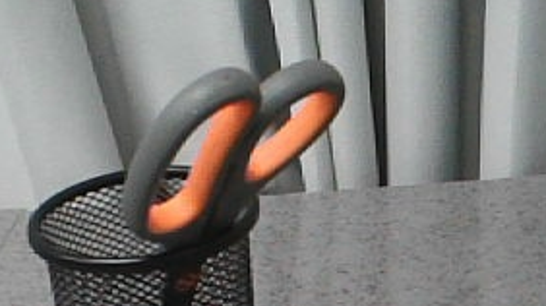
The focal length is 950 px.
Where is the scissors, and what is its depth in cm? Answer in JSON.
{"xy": [239, 161], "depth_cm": 30.1}
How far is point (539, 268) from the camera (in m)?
0.485
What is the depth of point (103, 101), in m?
0.618
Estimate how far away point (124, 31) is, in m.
0.612
